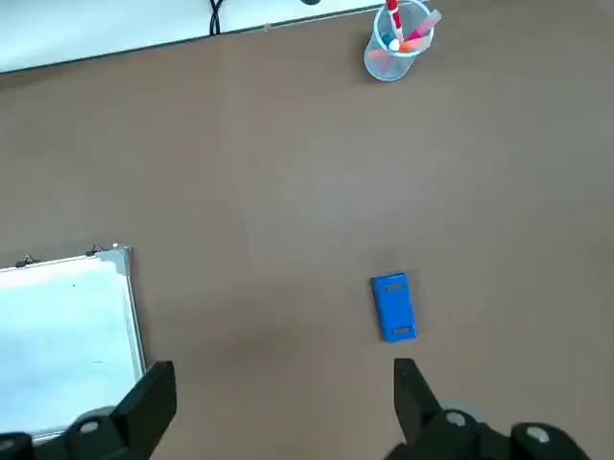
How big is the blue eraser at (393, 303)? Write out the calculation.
True size ≈ 11.0 cm
Edges: (388, 274), (400, 339)
Size in pixels = sqrt((400 - 388)^2 + (339 - 274)^2) = 66 px
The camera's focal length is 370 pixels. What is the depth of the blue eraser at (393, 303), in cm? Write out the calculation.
Distance from the camera = focal length * true size / size in pixels = 370 * 11.0 / 66 = 61.7 cm
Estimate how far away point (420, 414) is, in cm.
10.4
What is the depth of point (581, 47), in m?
0.638
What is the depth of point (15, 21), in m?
0.626
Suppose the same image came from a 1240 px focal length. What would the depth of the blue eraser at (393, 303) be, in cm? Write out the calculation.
Distance from the camera = focal length * true size / size in pixels = 1240 * 11.0 / 66 = 206.7 cm
